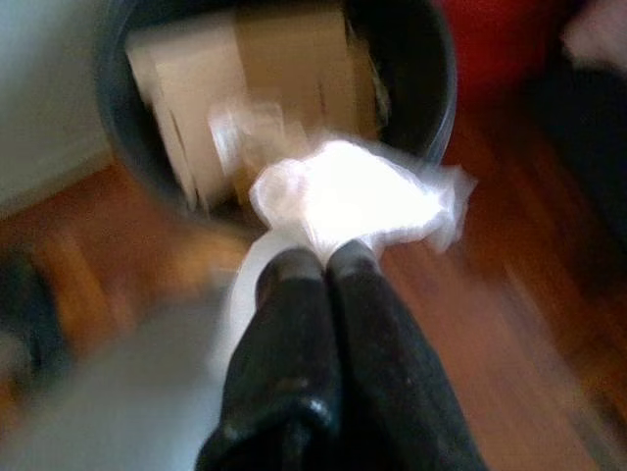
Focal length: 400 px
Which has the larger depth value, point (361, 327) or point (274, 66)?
Farther: point (274, 66)
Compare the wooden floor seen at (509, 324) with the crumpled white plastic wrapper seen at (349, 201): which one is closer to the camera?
Should be the crumpled white plastic wrapper.
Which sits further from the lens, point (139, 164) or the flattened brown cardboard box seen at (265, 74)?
That would be the flattened brown cardboard box seen at (265, 74).
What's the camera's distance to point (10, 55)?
That's 0.358m.
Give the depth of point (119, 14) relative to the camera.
0.352m, roughly.
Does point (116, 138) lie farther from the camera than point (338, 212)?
yes
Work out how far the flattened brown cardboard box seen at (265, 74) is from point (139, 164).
Straight line: 0.170m.
